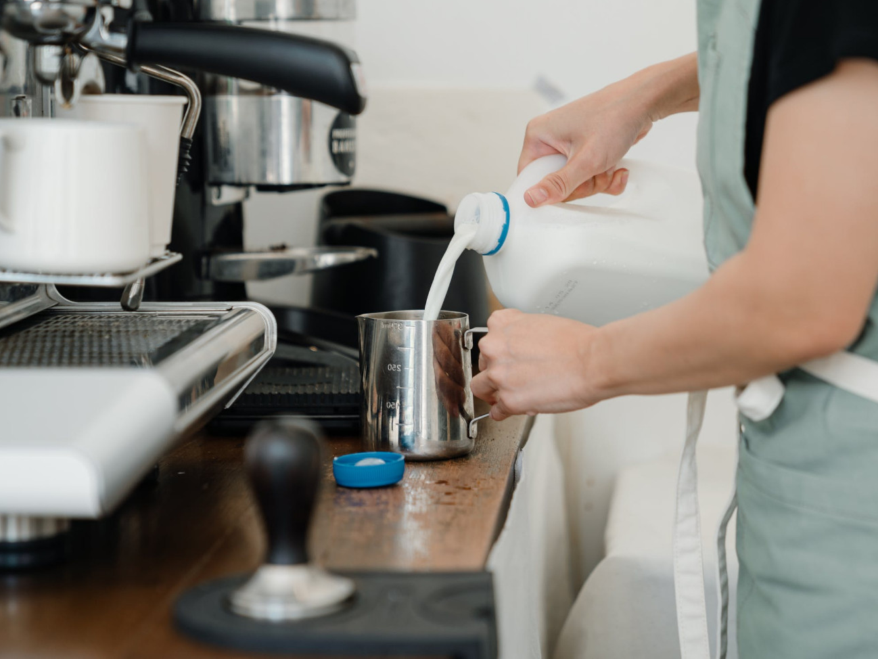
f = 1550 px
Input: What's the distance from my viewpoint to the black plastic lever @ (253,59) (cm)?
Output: About 98.5 cm.
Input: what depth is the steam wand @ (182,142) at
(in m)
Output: About 1.073 m.
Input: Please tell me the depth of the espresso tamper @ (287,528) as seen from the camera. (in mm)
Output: About 772 mm.
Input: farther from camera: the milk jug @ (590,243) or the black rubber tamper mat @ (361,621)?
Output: The milk jug.
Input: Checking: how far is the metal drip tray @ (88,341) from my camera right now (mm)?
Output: About 946 mm.
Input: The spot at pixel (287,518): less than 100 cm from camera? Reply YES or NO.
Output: YES.
